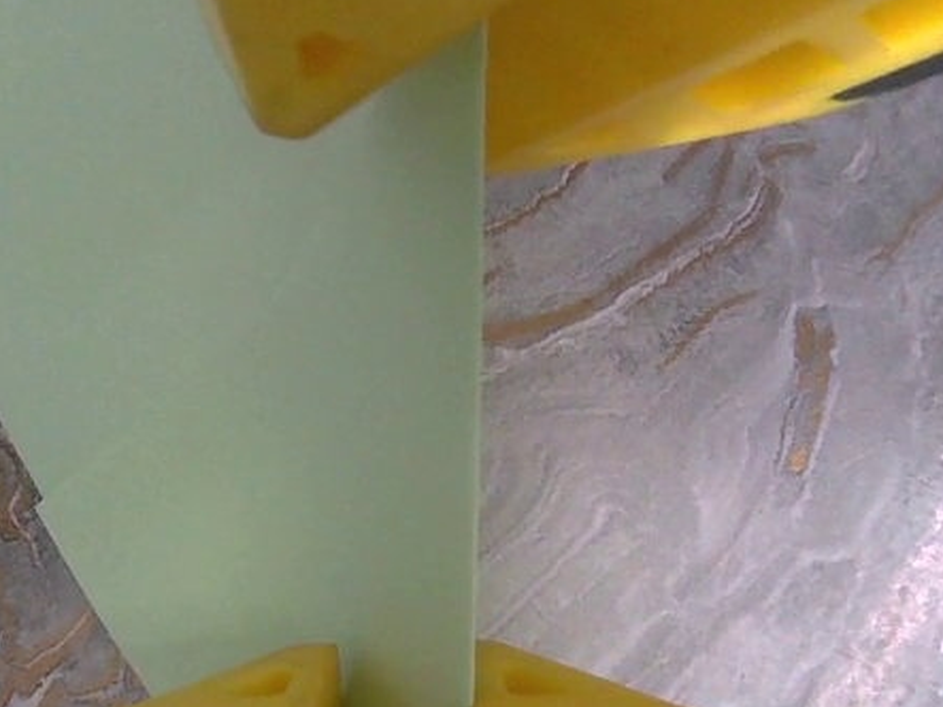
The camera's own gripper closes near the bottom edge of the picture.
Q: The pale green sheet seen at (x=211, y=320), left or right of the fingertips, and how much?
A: 23 millimetres left.
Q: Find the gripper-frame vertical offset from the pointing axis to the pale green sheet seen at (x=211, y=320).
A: 32 millimetres up.
